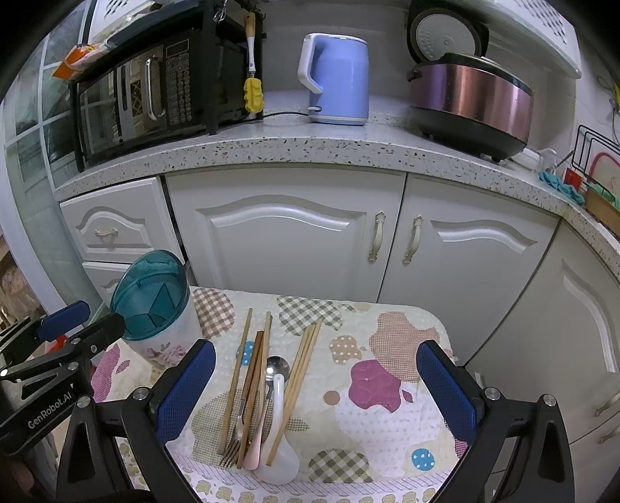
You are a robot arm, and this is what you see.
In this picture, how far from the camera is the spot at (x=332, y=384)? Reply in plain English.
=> Approximately 29.5 cm.
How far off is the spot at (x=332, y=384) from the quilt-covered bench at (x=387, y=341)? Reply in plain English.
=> Somewhere around 11.1 cm.
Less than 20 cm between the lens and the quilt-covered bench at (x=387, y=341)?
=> no
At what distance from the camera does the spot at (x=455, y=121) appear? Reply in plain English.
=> Looks like 32.8 cm.
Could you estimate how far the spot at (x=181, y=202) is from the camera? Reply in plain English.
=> It's roughly 40.2 cm from the lens.
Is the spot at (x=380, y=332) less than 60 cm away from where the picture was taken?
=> yes
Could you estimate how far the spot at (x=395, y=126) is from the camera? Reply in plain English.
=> Depth: 60.7 cm.
